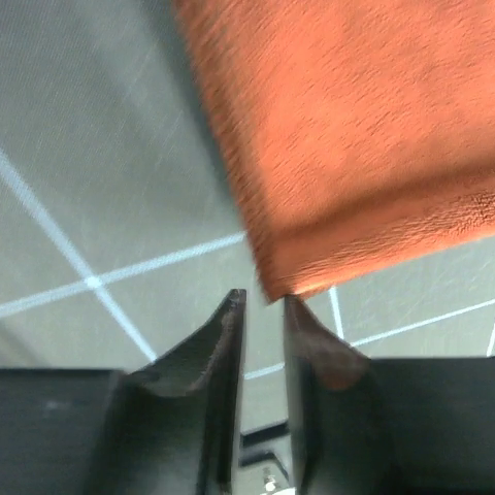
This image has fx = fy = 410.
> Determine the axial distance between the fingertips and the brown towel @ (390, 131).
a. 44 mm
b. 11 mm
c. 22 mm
a
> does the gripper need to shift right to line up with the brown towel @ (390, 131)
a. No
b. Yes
b
